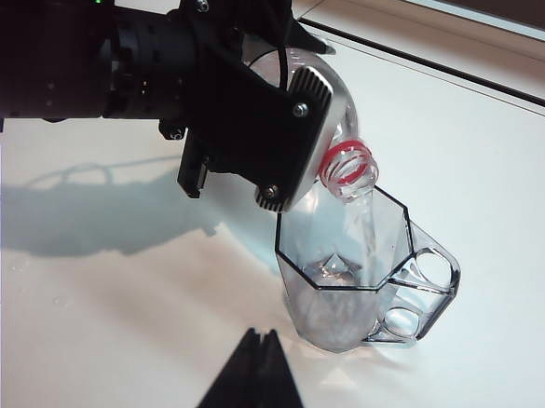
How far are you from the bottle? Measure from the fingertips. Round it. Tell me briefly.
Around 14 centimeters, I'd say.

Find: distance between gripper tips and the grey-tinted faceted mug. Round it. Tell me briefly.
Estimated at 13 centimeters.

